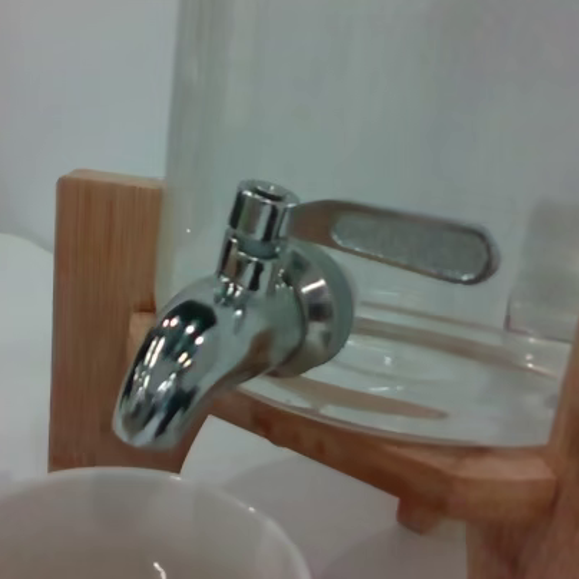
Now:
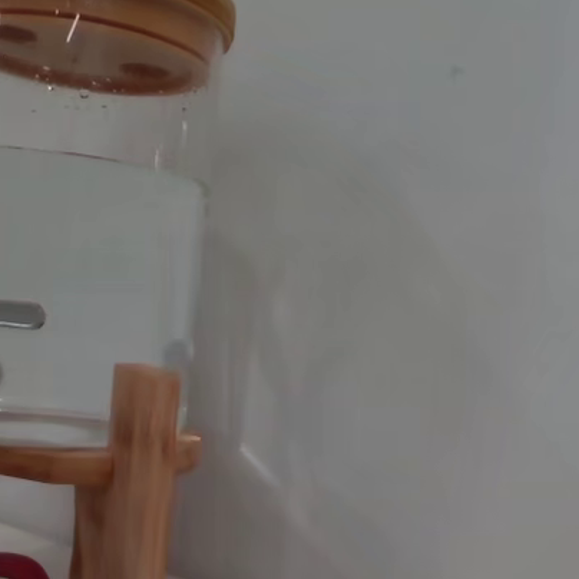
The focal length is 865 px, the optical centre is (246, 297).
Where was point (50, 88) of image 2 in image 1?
out of view
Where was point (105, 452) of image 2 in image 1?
[541, 462]
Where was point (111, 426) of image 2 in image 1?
[558, 419]
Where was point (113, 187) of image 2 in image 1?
out of view
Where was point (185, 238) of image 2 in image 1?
out of view
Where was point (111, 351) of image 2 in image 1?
[566, 281]
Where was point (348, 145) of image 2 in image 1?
out of view
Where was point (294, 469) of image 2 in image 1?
out of view
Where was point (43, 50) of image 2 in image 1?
out of view
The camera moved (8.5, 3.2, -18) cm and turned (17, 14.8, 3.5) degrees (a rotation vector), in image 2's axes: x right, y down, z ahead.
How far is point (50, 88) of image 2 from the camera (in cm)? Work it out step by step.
In image 1: out of view, so can't triangulate
Depth ≈ 39.7 cm
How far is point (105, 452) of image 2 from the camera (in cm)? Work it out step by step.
In image 1: (541, 462)
Lens distortion: small
Without the rotation = (541, 462) rotated by (-17, -14.8, -3.5) degrees = (341, 722)
Parallax in y = 722 - 452 = 270 px
Pixels from centre = 722 - 297 = 425 px
Depth = (focal length · move down - pixels from centre · move ahead) / parallax = (865 · 3.2 - 425 · (-18)) / 270 = (2768 - (-7650)) / 270 = 10418 / 270 = 38.6 cm
